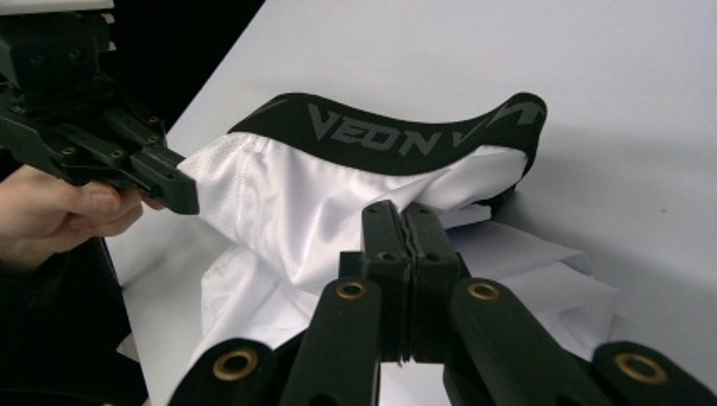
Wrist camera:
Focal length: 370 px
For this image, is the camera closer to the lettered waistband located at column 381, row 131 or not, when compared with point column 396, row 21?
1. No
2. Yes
2.
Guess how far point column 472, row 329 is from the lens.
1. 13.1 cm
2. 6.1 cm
2.
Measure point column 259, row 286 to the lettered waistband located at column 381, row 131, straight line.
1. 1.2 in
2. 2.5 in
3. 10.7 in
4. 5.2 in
4.
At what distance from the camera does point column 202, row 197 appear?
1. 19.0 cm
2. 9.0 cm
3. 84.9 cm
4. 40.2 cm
1.
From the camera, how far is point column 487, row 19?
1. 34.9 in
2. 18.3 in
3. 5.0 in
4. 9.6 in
4.
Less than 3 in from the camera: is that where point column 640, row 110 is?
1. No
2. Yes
1.
